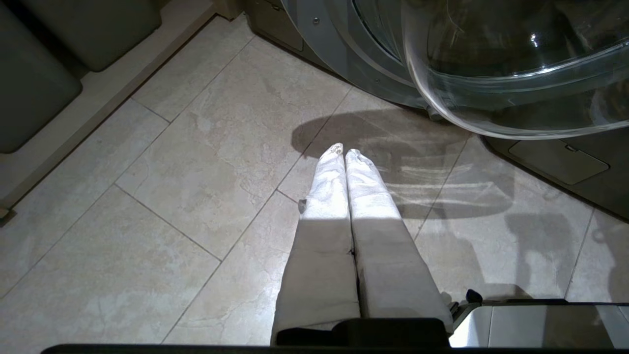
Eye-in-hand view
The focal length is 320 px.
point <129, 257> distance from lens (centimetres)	69.9
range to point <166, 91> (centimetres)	86.6
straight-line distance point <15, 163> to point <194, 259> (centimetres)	48.0
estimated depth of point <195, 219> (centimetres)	73.0
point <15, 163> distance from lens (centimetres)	73.7
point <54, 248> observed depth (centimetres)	71.2
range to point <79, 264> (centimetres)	69.9
